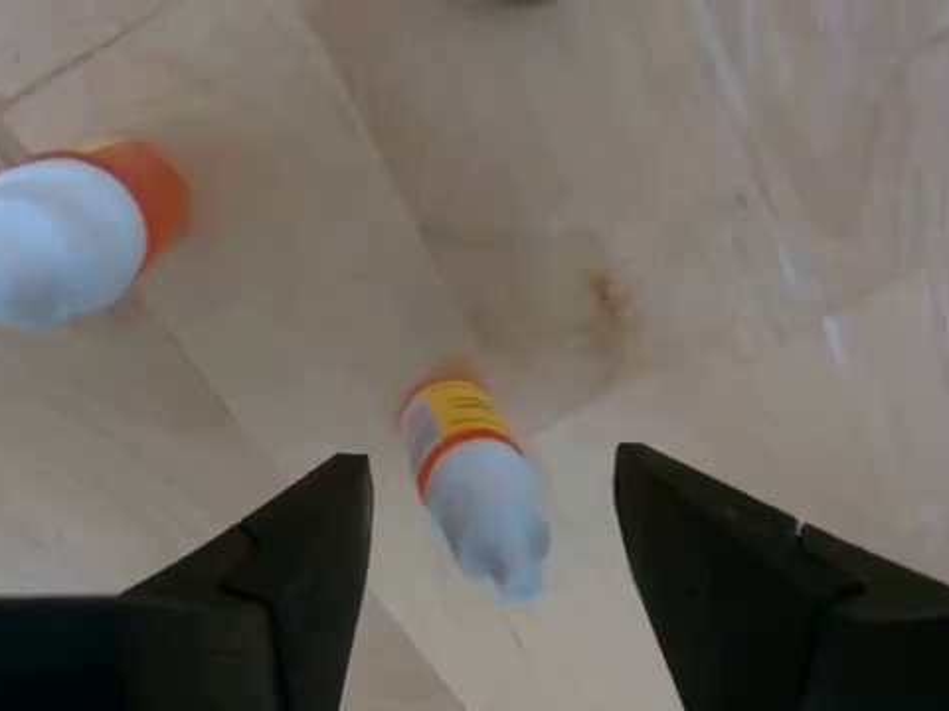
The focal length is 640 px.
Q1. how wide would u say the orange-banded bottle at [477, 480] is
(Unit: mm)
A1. 17

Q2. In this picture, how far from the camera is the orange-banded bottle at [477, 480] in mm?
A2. 96

